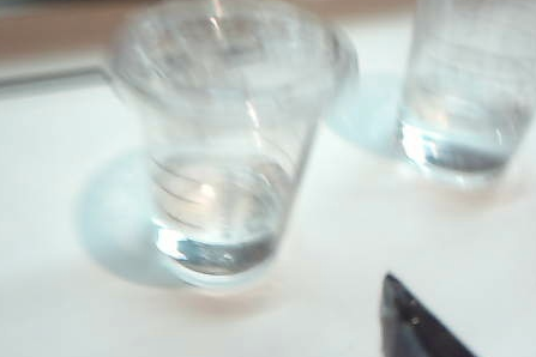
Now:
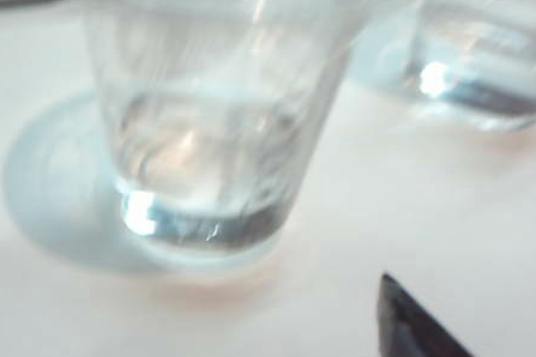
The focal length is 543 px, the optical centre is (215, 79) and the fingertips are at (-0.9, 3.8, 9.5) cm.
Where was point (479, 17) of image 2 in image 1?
[445, 93]
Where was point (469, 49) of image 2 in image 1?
[440, 119]
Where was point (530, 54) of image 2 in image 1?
[488, 122]
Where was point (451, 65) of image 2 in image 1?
[426, 131]
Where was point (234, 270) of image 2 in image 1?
[238, 287]
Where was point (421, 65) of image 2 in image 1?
[403, 131]
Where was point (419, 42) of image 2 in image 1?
[401, 111]
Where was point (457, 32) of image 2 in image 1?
[429, 105]
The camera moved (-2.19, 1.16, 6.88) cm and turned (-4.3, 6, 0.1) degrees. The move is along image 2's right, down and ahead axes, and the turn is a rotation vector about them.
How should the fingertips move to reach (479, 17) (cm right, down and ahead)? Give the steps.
In image 1: (445, 93)
Lens distortion: small
With the camera's turn undone = (445, 93) rotated by (4.3, -6, -0.1) degrees = (381, 52)
Parallax in x = 381 − 479 = -98 px
Pixels from centre = 381 − 215 = 166 px
Depth = (focal length × move right − pixels from centre × move ahead) / parallax = (543 × (-2.19) − 166 × 6.88) / (-98) = (-1189.17 − 1142.08) / (-98) = -2331.25 / (-98) = 23.8 cm
Right of the camera = (x − centre x) × depth / focal length = (479 − 215) × 23.8 / 543 = 11.6 cm
Down from the camera = (y − centre y) × depth / focal length = (17 − 79) × 23.8 / 543 = -2.7 cm
Offset = (right, down, depth) − fingertips = (11.6, -2.7, 23.8) − (-0.9, 3.8, 9.5) = (12.5, -6.5, 14.3) cm
Is that point where the fingertips would close? no
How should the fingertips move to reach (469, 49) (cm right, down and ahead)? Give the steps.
In image 1: (440, 119)
Lens distortion: small
With the camera's turn undone = (440, 119) rotated by (4.3, -6, -0.1) degrees = (375, 77)
Parallax in x = 375 − 469 = -94 px
Pixels from centre = 375 − 215 = 160 px
Depth = (focal length × move right − pixels from centre × move ahead) / parallax = (543 × (-2.19) − 160 × 6.88) / (-94) = (-1189.17 − 1100.8) / (-94) = -2289.97 / (-94) = 24.4 cm
Right of the camera = (x − centre x) × depth / focal length = (469 − 215) × 24.4 / 543 = 11.4 cm
Down from the camera = (y − centre y) × depth / focal length = (49 − 79) × 24.4 / 543 = -1.3 cm
Offset = (right, down, depth) − fingertips = (11.4, -1.3, 24.4) − (-0.9, 3.8, 9.5) = (12.3, -5.1, 14.9) cm
Is that point where the fingertips would close? no
